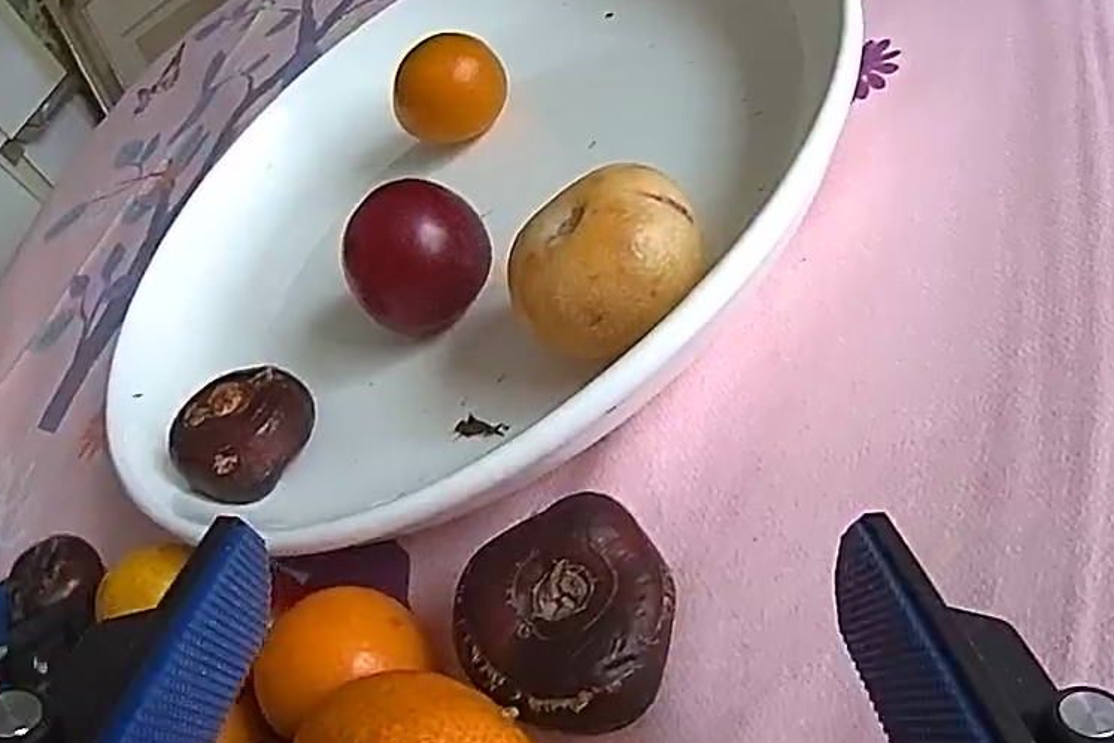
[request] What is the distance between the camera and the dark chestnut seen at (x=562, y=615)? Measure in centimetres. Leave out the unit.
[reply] 15.4
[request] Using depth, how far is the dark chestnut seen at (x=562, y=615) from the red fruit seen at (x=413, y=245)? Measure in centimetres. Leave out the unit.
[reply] 10.5
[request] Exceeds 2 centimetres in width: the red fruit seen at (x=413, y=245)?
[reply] yes
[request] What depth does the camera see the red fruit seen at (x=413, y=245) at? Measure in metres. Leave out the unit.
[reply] 0.225
